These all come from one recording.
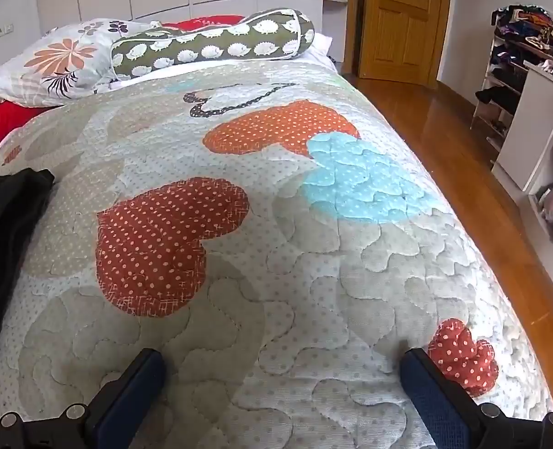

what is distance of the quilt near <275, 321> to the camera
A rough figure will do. About 11 centimeters from the camera.
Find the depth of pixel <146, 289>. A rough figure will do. It's roughly 12 centimeters from the lens.
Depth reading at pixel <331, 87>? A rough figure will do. 32 centimeters or so.
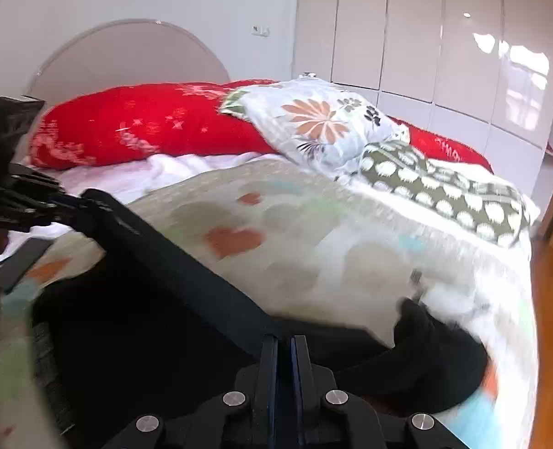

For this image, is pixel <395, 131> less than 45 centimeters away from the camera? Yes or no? no
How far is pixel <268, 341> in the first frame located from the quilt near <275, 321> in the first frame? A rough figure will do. About 1 centimeter, straight-line.
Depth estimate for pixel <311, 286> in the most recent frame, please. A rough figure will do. It's about 34 centimeters away.
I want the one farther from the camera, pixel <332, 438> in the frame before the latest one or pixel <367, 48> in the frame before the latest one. Pixel <367, 48> in the frame before the latest one, it's more distant.
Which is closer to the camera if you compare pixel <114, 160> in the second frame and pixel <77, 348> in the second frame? Should be pixel <77, 348> in the second frame.
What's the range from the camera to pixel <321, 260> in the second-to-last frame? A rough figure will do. Its depth is about 13 centimeters.
